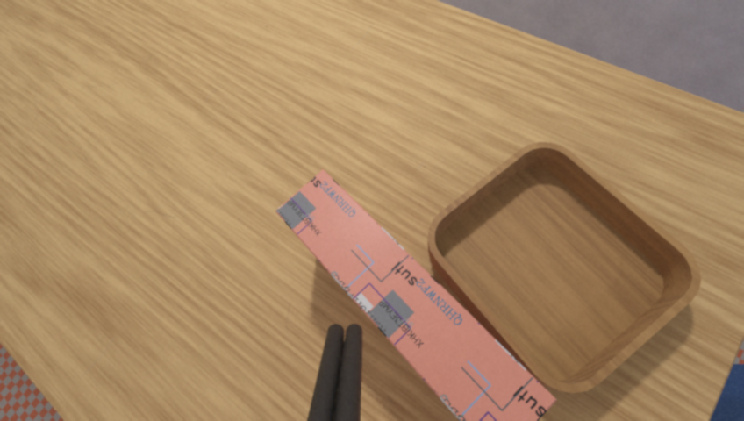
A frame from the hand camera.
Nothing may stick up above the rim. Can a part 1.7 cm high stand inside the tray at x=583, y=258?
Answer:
yep
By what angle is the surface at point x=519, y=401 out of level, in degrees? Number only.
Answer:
0
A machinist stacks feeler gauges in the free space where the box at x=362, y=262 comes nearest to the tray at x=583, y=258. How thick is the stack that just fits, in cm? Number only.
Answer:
1.0
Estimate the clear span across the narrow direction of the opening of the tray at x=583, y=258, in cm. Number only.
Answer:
12.3
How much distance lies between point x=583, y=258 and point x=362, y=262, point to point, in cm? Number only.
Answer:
18.2
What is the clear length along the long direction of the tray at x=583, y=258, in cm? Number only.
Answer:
13.7
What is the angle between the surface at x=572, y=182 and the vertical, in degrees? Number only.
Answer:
0
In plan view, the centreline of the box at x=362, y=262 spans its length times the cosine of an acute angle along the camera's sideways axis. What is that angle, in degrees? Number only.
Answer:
48
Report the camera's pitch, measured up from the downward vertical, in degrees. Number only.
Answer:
23
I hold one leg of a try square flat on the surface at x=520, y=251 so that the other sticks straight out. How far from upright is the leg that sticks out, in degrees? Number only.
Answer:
0
